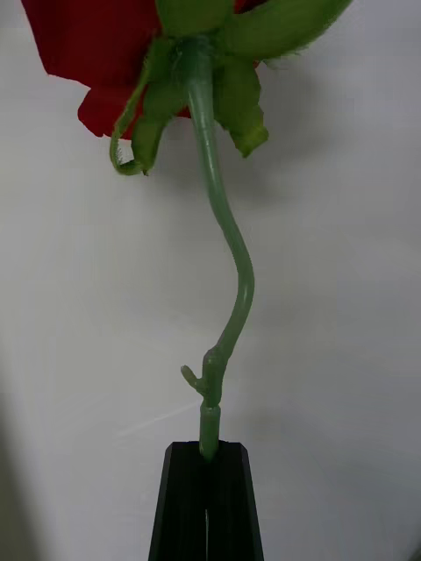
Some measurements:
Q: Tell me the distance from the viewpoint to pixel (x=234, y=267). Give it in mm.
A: 146 mm
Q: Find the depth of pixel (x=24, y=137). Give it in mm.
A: 141 mm
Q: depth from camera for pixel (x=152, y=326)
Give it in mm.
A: 150 mm
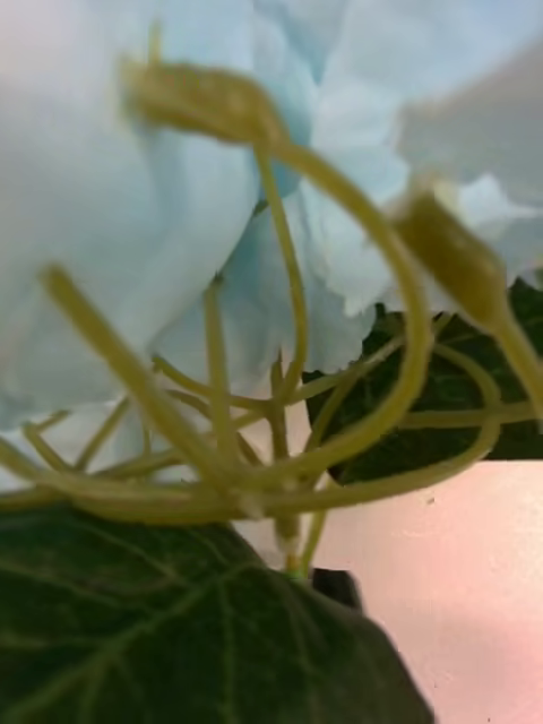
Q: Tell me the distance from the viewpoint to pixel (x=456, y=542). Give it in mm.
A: 113 mm
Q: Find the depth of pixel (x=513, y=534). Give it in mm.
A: 113 mm
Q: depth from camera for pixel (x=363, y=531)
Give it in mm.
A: 111 mm
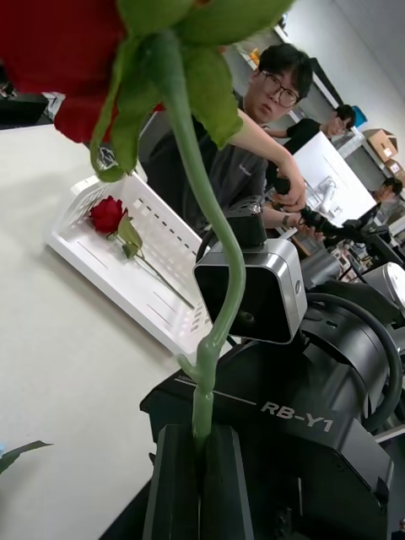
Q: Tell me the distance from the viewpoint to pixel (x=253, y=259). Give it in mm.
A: 130 mm
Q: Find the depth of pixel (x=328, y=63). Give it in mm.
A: 4328 mm
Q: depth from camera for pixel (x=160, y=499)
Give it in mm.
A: 78 mm
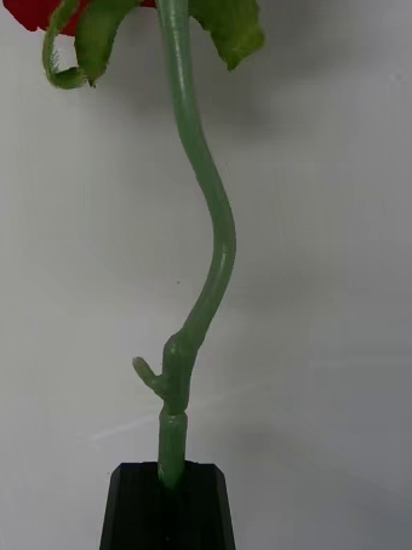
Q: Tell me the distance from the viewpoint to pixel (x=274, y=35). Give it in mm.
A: 133 mm
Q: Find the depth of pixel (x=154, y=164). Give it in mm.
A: 141 mm
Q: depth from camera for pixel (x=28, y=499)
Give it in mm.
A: 165 mm
